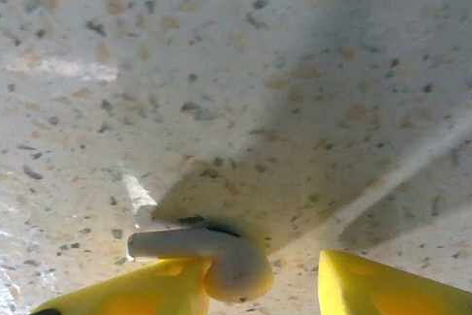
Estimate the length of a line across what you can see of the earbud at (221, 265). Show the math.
Actual size ~ 3.5 cm
Endpoints: (128, 241), (273, 279)
Size in pixels = sqrt((273 - 128)**2 + (279 - 241)**2) = 150 px
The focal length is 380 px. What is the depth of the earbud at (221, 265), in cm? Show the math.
Depth = focal length * actual size / size in pixels = 380 * 3.5 / 150 = 8.9 cm
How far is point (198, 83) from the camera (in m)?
0.066
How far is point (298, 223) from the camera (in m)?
0.086
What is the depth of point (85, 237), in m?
0.087
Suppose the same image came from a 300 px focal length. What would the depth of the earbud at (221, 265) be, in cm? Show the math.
Depth = focal length * actual size / size in pixels = 300 * 3.5 / 150 = 7.0 cm
